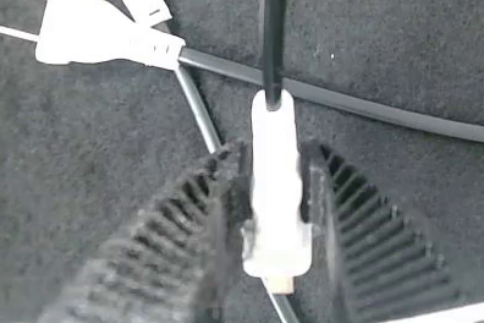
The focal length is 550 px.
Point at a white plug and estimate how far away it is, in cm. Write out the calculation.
Location: (278, 204)
Edge pixels: (278, 109), (278, 293)
Size in the image = 293 - 109 = 184 px
Physical size ≈ 4.1 cm
Distance from the camera = focal length · physical size / size in the image = 550 · 4.1 / 184 = 12.3 cm
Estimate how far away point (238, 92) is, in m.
0.169
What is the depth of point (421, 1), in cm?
16.7
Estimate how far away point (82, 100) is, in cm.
17.1
